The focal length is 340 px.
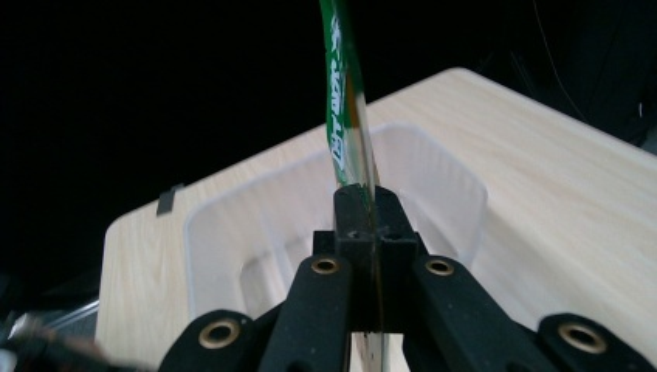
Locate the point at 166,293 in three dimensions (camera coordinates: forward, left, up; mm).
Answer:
(366, 176, -118)

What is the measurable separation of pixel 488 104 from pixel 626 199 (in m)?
0.21

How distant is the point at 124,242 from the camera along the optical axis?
0.44 metres

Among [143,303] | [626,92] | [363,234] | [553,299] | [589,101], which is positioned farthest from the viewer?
[589,101]

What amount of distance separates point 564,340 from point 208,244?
30.7 cm

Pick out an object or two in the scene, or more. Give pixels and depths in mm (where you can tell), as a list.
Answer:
- packet (346, 99)
- tub (225, 233): 337 mm

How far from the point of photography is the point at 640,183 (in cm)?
33.3

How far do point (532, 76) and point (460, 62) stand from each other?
309 millimetres

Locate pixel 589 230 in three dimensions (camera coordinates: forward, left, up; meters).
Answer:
(0.311, -0.243, -0.041)

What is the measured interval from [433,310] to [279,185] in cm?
28.4

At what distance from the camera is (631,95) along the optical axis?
40.26 inches

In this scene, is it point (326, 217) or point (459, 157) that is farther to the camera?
point (459, 157)

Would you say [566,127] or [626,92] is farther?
[626,92]

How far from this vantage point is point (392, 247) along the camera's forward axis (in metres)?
0.07

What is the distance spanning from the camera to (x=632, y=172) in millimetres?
345

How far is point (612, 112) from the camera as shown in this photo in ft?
3.58

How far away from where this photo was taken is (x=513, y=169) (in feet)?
1.26

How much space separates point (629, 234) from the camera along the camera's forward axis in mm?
299
